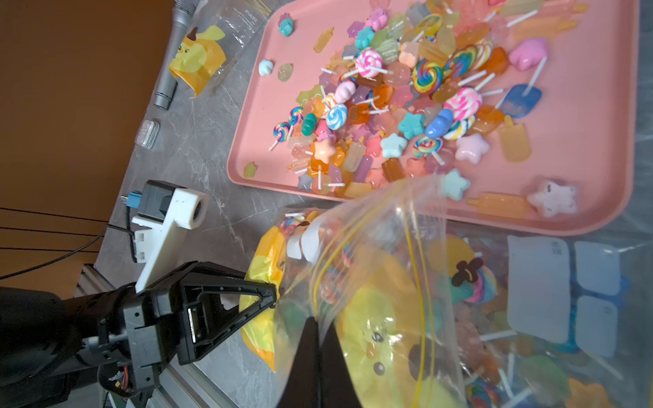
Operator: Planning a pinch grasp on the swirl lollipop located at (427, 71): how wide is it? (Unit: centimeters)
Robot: 2.6 centimeters
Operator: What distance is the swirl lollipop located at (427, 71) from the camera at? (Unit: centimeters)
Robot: 20.5 centimeters
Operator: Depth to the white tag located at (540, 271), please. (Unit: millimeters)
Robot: 147 millimeters
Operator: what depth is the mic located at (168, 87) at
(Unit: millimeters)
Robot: 502 millimeters
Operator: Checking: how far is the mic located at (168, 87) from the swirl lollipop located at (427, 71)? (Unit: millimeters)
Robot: 535 millimeters
